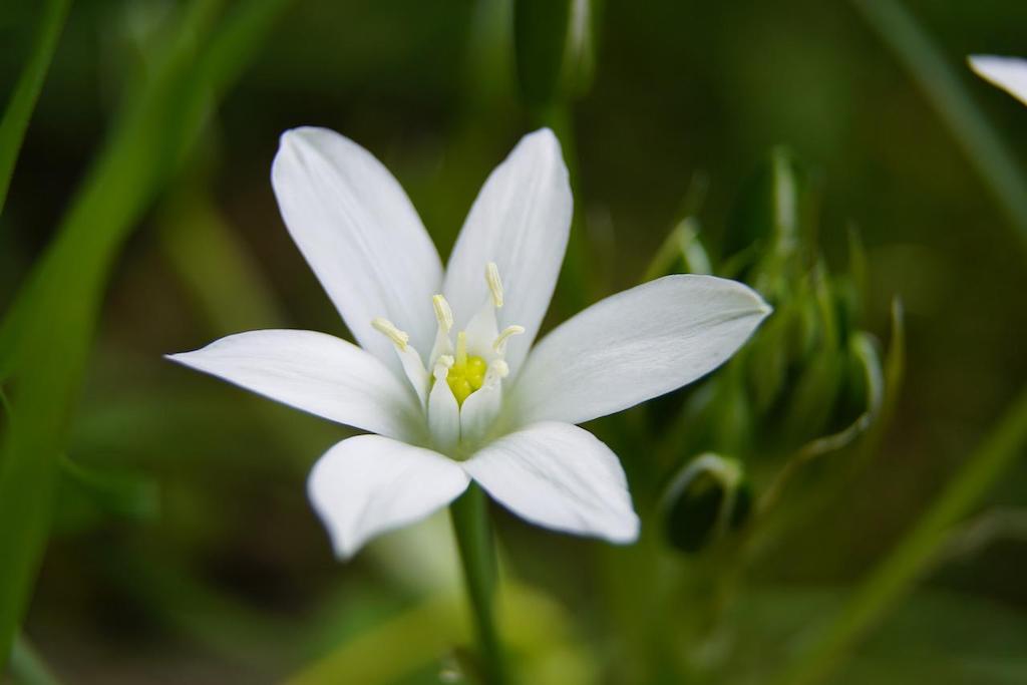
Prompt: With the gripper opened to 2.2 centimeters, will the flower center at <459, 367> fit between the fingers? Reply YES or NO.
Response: YES

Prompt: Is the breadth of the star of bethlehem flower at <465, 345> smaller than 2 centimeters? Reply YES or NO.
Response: NO

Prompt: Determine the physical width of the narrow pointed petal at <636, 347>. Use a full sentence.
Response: The physical width of the narrow pointed petal at <636, 347> comes out to 0.6 centimeters.

